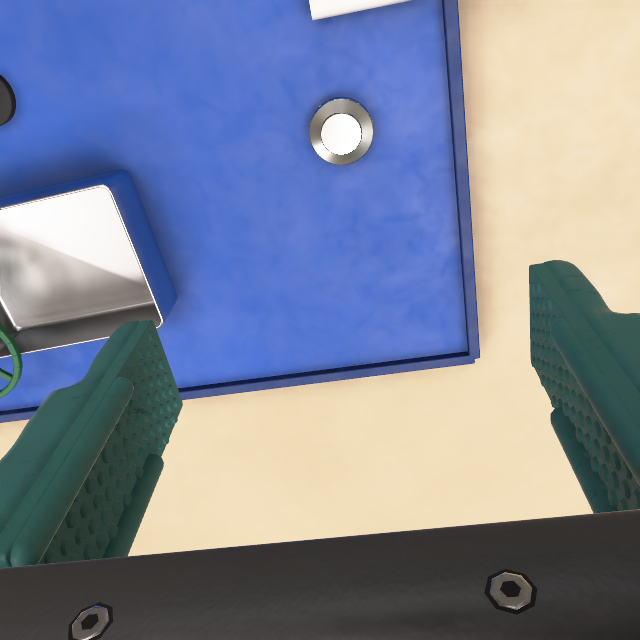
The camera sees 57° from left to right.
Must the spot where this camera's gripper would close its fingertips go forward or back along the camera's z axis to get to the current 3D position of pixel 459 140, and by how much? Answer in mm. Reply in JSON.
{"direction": "forward", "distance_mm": 384}

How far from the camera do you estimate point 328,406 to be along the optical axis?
718 mm

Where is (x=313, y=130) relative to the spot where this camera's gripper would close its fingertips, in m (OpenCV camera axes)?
(-0.012, -0.178, 0.384)

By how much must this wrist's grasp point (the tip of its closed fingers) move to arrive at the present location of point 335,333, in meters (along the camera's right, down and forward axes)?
(0.011, 0.010, 0.497)

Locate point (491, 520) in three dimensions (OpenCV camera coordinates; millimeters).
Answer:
(233, 272, 797)

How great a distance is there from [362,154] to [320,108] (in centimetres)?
5.6

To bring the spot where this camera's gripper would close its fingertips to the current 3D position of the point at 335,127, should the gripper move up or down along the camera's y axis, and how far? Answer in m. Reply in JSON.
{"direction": "up", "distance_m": 0.178}

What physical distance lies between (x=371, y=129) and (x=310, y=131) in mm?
56

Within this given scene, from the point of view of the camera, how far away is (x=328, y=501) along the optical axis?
0.793 meters

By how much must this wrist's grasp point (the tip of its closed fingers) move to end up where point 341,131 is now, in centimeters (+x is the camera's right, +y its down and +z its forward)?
(1.4, -17.5, 37.7)

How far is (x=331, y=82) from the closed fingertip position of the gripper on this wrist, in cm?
43.3

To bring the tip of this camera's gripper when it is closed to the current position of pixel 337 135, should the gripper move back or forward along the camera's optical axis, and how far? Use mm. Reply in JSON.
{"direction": "forward", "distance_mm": 379}

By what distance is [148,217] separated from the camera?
1.955ft

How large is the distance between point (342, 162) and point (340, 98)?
5.6 cm

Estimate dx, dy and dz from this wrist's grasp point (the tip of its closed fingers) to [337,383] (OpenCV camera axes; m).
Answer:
(0.015, 0.071, 0.548)

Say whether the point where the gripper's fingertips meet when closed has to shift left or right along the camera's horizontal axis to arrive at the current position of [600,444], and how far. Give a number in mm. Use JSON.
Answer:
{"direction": "right", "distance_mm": 45}

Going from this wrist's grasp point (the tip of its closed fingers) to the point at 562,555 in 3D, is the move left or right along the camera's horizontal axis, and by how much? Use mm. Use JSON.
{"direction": "right", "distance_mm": 18}

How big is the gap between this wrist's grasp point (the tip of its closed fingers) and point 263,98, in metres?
0.440

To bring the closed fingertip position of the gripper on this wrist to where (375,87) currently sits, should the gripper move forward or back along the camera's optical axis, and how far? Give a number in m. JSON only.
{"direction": "forward", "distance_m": 0.375}

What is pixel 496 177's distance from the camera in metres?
0.577
